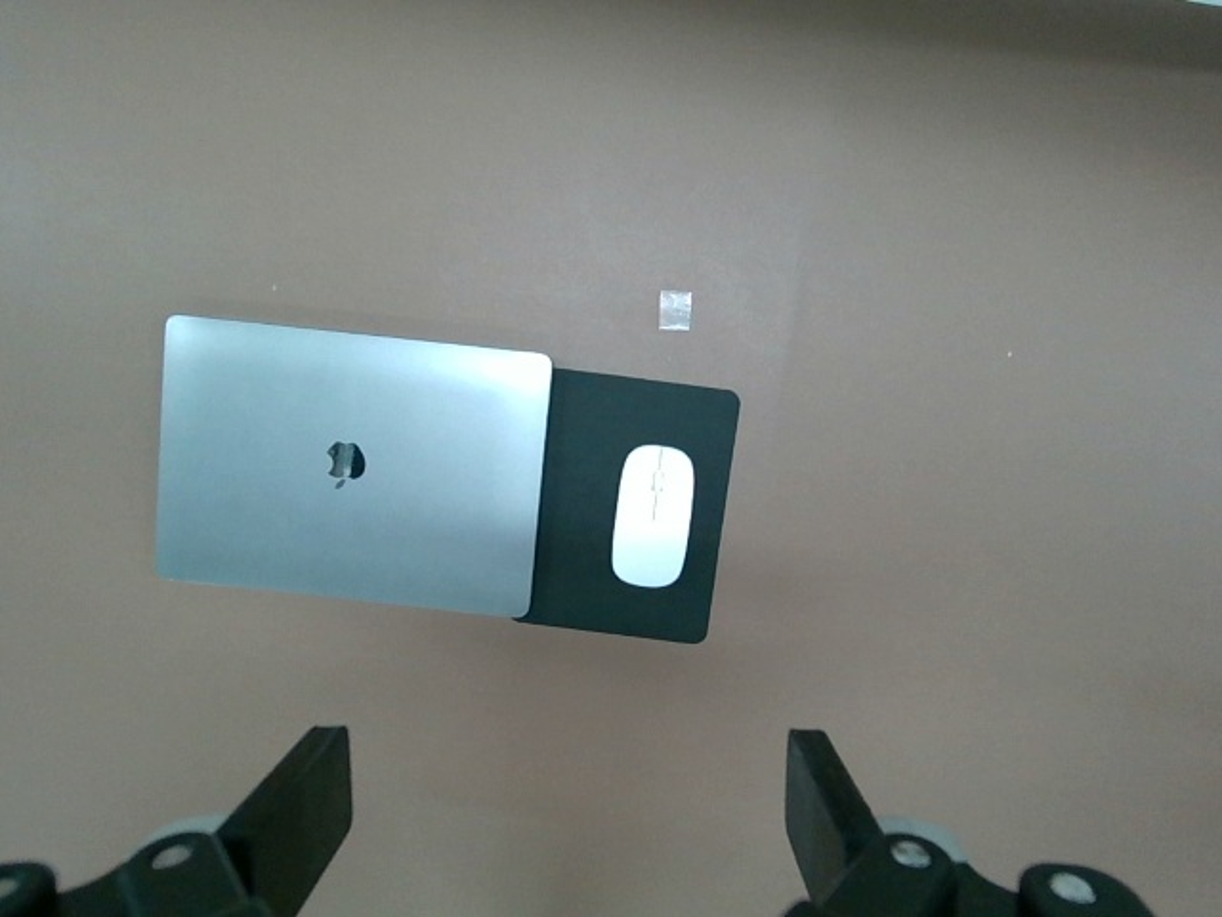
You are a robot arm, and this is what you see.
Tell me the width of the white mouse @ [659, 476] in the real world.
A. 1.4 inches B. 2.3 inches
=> B
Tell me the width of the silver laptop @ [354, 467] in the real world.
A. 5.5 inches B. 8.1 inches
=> B
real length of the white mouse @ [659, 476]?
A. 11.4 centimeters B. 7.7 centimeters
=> A
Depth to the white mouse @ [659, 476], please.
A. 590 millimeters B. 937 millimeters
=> A
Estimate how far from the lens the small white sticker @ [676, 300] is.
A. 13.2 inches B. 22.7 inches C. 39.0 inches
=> B
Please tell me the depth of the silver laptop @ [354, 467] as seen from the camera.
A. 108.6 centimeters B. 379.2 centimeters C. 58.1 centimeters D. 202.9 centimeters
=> C
